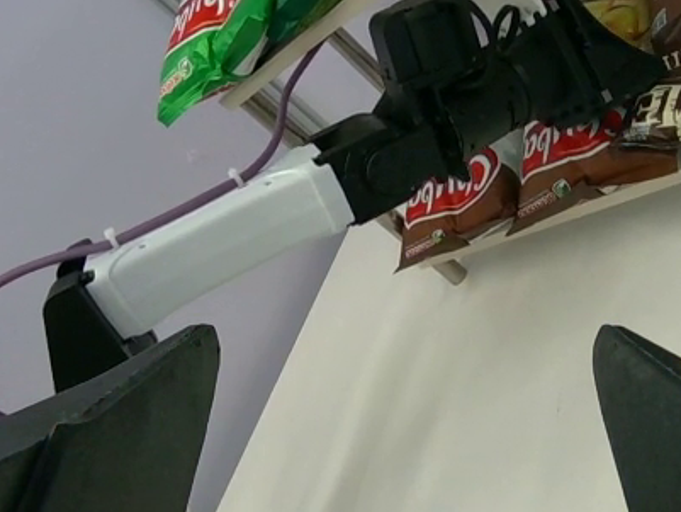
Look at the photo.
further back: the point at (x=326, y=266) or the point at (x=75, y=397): point at (x=326, y=266)
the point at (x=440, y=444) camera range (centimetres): 66
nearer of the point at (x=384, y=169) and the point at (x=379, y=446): point at (x=384, y=169)
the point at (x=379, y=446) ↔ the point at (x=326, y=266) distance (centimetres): 47
